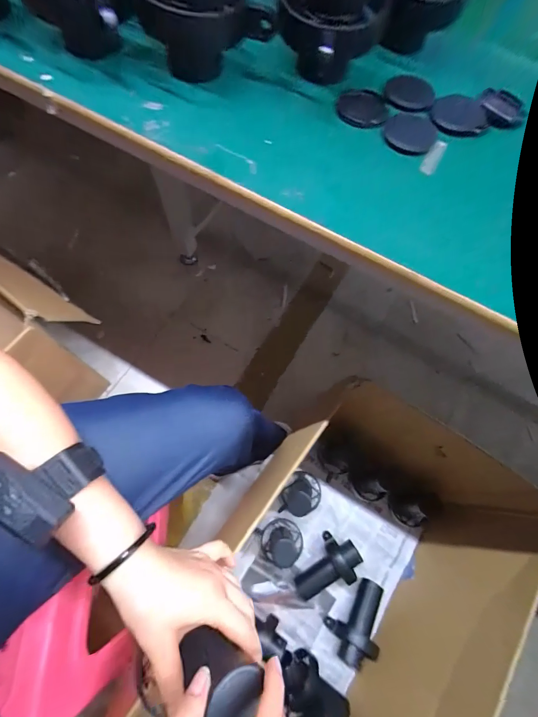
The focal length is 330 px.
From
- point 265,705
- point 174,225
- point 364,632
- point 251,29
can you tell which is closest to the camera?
point 265,705

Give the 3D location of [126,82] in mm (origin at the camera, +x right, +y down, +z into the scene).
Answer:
(-140, -270, 322)

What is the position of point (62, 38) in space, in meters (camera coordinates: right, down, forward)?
(-0.197, -0.304, 0.313)

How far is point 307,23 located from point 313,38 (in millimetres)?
15

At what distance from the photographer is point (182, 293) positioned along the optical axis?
1.13 meters

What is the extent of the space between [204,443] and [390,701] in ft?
2.38

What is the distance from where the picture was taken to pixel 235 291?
112.6cm

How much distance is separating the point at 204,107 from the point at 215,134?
0.122 ft

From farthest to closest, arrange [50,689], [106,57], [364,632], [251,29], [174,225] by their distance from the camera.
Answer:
1. [174,225]
2. [364,632]
3. [50,689]
4. [106,57]
5. [251,29]

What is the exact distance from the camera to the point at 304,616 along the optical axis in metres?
0.78

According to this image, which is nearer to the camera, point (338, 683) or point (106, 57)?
point (106, 57)

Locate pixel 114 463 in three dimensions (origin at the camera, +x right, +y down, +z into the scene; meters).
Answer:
(-0.172, 0.118, 0.367)

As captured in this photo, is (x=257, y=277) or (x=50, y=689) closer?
(x=50, y=689)

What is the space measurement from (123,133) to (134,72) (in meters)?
0.08

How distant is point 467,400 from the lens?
108.8 centimetres

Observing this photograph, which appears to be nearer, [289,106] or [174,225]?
[289,106]

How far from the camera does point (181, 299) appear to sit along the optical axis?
112.8 cm

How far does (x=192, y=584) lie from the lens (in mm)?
268

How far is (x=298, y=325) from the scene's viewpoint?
1.05m

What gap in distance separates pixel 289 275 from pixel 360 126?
2.708 ft

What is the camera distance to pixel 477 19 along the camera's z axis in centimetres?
35.9

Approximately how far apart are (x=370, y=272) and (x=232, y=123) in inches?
37.10

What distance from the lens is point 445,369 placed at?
1.10 meters
